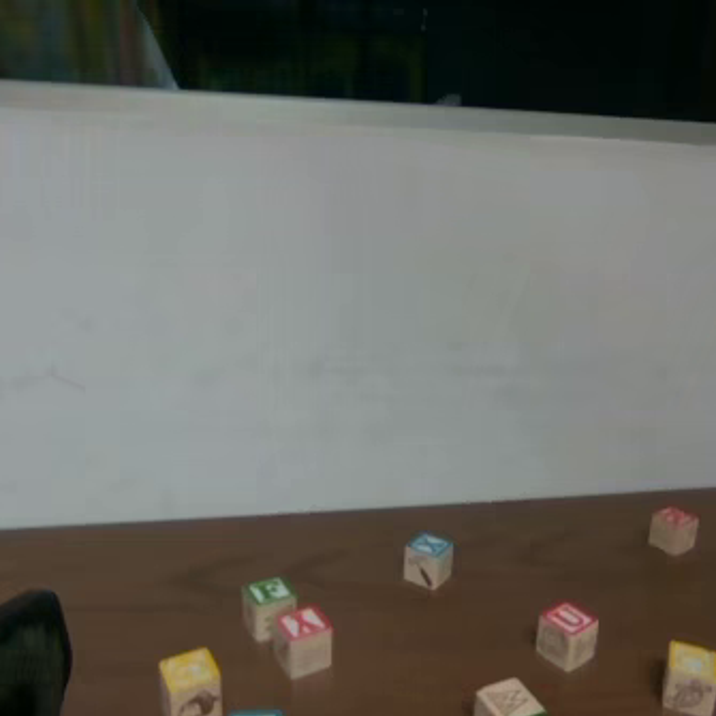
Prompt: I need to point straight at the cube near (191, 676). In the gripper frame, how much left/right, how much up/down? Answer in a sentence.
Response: It's 12.3 cm left and 26.3 cm down.

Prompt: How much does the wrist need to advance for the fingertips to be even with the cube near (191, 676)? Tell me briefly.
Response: 22.1 cm forward.

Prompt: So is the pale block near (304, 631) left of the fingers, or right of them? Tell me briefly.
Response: The pale block near (304, 631)? left.

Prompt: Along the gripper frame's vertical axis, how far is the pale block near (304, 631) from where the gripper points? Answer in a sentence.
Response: It's 27.3 cm down.

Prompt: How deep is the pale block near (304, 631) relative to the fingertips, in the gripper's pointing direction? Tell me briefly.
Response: Estimated 26.7 cm.

